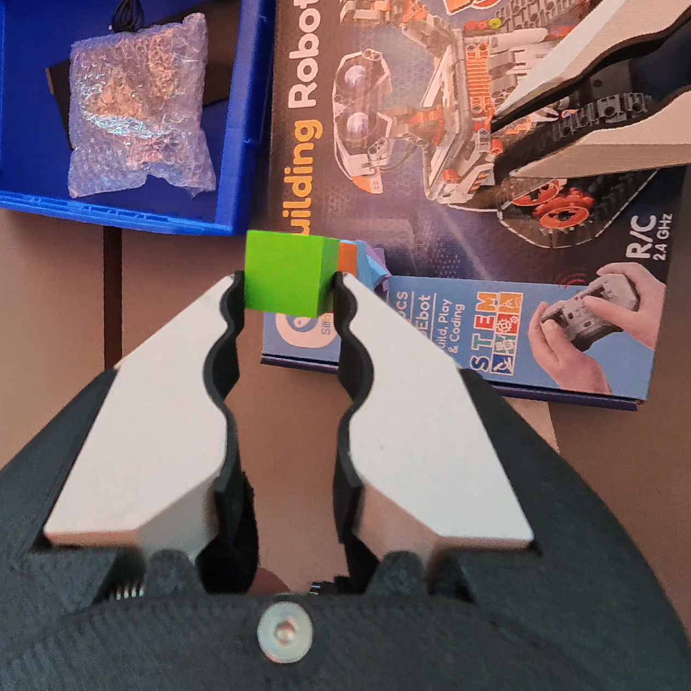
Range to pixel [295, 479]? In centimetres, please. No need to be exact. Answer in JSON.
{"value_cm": 38}
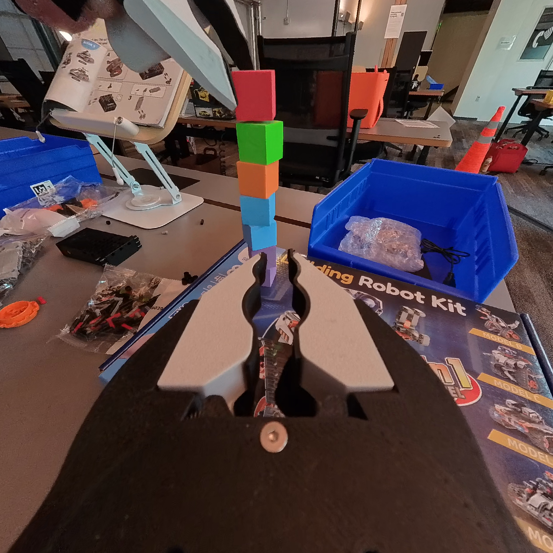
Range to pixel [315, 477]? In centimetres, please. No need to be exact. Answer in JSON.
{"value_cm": 4}
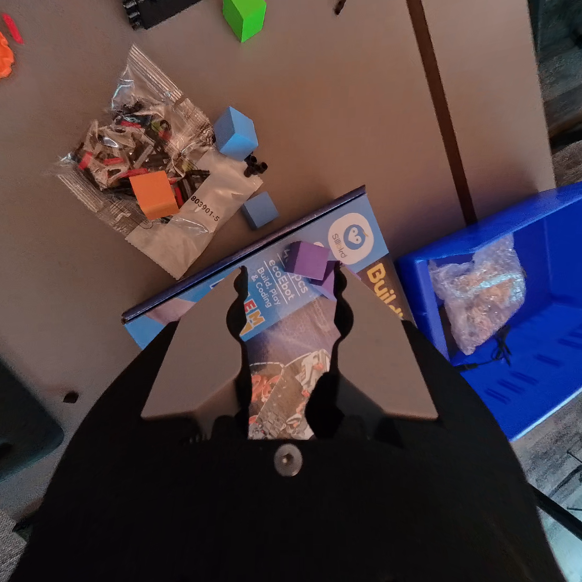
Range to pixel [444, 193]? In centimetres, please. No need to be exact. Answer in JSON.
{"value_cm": 31}
